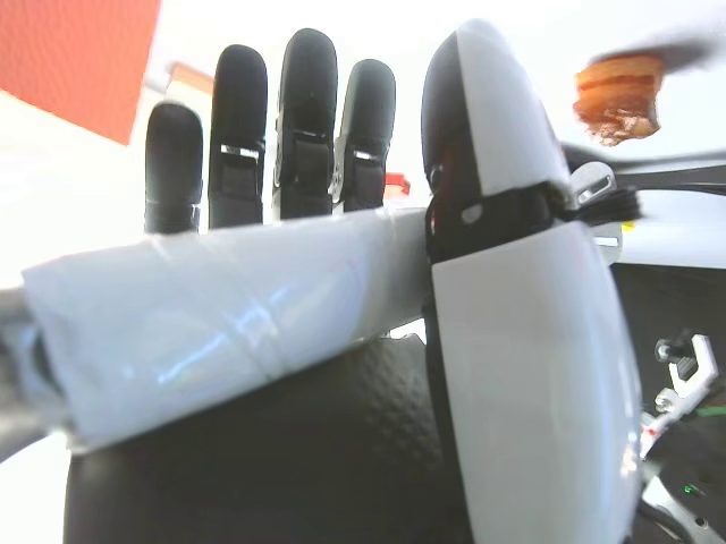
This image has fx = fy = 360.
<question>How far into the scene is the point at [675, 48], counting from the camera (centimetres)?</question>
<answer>around 16.1 centimetres</answer>
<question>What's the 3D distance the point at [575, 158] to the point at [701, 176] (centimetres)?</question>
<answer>around 8.5 centimetres</answer>
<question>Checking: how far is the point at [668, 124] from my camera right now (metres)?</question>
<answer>around 0.214 metres</answer>
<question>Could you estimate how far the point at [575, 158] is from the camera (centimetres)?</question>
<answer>around 28.4 centimetres</answer>
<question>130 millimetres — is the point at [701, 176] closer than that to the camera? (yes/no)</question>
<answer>no</answer>
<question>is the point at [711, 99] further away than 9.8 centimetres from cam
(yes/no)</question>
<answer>yes</answer>
